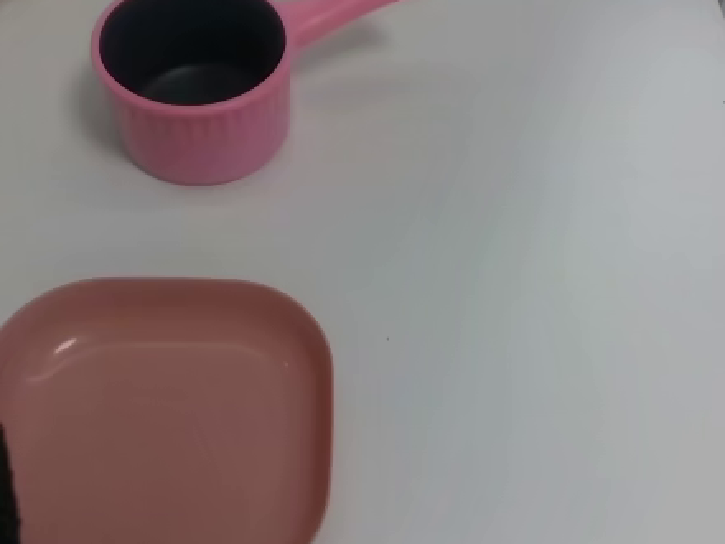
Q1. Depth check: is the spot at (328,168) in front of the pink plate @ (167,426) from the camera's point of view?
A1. No.

